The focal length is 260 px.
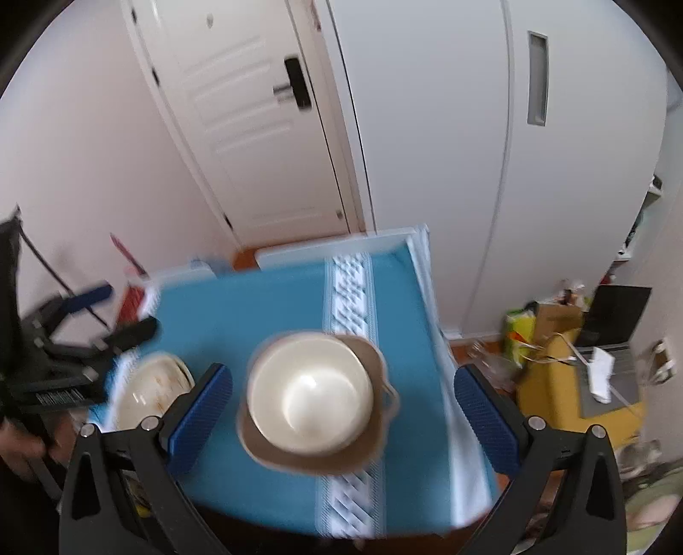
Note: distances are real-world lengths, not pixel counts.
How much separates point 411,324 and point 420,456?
0.526 ft

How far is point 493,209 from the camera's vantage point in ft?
1.665

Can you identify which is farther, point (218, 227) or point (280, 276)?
point (218, 227)

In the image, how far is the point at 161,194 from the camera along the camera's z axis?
1040mm

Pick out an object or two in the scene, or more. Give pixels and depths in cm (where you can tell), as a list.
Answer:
- laptop (606, 342)
- duck plate (150, 389): 32.1 cm
- bowl (310, 393)

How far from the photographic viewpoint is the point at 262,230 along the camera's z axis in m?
1.640

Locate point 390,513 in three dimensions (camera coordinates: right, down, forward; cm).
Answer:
(4.9, 22.0, 18.9)

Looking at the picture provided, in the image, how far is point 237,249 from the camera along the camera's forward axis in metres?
1.749

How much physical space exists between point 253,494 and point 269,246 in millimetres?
1643

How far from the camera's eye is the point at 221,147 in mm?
1158

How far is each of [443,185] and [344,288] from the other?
0.317m

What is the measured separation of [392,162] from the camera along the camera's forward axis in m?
0.457

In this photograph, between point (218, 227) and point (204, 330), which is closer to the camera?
point (204, 330)

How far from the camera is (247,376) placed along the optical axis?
0.329m

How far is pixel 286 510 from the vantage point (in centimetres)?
20.9

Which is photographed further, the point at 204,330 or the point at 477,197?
the point at 477,197

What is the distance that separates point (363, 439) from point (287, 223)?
154.1cm

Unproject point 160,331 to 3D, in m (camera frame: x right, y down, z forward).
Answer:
(-0.355, 0.076, 0.422)
